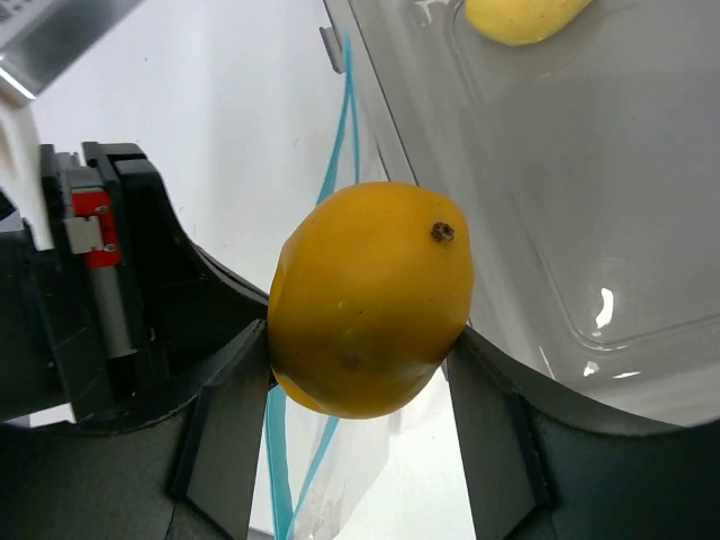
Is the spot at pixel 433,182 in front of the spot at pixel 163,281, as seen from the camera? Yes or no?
No.
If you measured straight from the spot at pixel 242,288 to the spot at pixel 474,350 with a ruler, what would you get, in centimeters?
About 9 centimetres apart.
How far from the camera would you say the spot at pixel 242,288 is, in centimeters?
16 centimetres or so.
